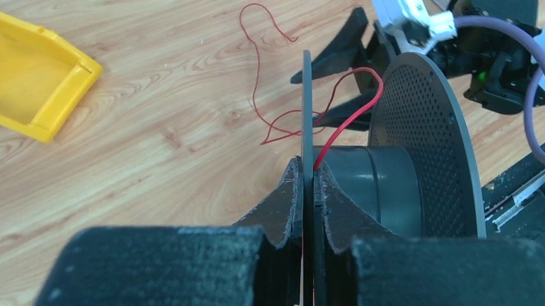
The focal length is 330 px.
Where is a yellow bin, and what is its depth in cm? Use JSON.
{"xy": [41, 74], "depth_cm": 45.4}
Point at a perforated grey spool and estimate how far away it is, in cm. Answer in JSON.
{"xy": [416, 116], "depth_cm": 17.0}
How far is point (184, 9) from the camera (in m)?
0.52
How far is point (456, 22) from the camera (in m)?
0.29
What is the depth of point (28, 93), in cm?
44.4
